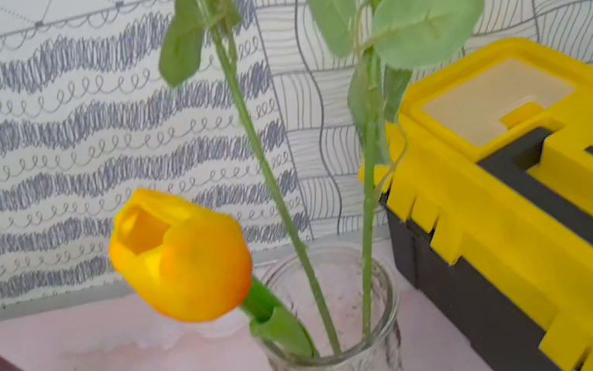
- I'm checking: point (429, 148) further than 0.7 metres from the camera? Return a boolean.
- false
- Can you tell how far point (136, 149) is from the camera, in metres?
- 0.527 metres.
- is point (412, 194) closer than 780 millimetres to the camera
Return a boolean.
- true
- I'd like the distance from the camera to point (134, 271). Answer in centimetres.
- Roughly 13.2 centimetres from the viewpoint.
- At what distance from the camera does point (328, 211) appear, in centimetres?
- Roughly 58.5 centimetres from the viewpoint.
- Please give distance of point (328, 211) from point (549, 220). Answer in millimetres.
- I'd say 318 millimetres.
